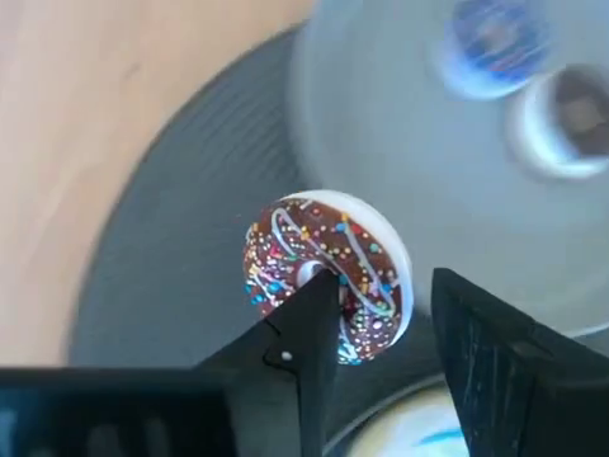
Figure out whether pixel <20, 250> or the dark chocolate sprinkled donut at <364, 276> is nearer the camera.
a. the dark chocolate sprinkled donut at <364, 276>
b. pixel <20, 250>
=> a
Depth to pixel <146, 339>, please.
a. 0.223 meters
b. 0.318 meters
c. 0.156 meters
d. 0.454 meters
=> c
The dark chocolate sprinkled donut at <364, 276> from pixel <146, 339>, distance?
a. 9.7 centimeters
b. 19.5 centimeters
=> a
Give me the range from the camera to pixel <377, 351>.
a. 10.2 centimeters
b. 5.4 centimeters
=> a
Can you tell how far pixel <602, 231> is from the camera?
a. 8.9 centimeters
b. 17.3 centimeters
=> b
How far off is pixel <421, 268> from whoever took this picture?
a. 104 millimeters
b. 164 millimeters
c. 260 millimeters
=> b
